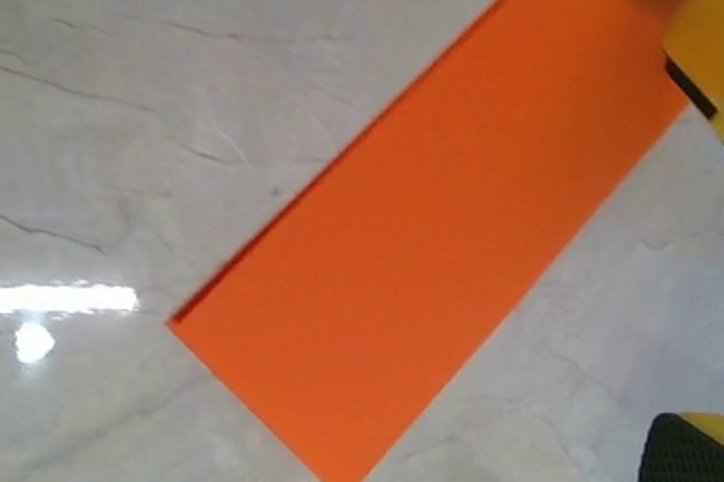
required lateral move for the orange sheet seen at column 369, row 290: right
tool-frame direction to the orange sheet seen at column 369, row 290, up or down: down
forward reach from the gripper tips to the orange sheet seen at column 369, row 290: 8.7 cm
